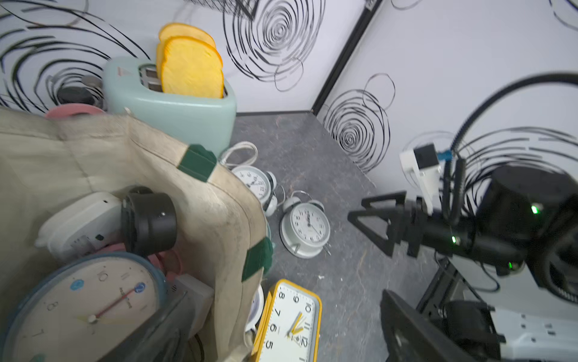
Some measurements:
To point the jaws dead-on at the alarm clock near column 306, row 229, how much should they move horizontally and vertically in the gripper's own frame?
Right by 44 mm and down by 210 mm
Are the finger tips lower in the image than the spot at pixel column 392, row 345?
No
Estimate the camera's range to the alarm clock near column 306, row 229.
463 mm
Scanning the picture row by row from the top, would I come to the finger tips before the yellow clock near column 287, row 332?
Yes
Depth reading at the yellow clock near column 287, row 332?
339 mm
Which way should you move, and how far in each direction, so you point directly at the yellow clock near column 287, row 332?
Right by 1 mm and down by 275 mm
